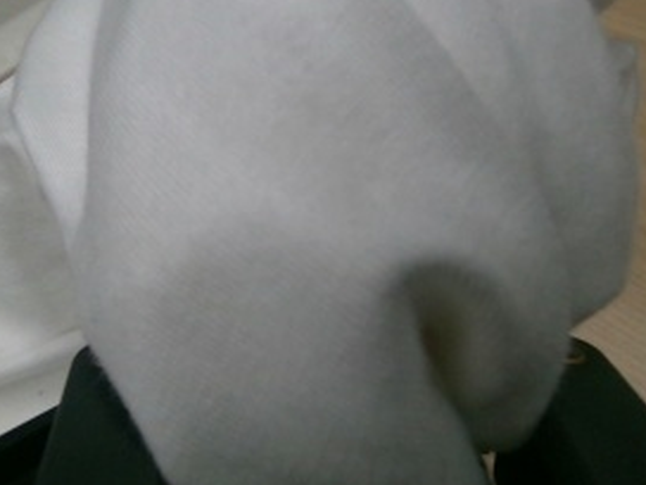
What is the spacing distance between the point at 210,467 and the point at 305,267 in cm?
2.6

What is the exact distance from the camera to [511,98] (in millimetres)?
68

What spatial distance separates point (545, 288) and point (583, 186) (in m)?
0.017

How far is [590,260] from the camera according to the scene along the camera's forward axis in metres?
0.073

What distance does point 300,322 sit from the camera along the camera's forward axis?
0.187 ft

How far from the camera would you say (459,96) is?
0.063 metres

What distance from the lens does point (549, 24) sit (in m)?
0.073

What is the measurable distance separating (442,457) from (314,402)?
1.7 cm

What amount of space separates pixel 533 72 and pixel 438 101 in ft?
0.057

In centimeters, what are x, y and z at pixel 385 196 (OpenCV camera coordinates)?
(0.7, -0.5, 5.8)

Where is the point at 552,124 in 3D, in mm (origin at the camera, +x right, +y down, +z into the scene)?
(29, -15, 70)

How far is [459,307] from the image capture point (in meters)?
0.060

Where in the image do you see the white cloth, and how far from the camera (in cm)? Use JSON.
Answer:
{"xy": [328, 255], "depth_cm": 5.7}

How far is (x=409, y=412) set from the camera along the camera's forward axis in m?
0.060

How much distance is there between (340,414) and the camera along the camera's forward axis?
0.190ft
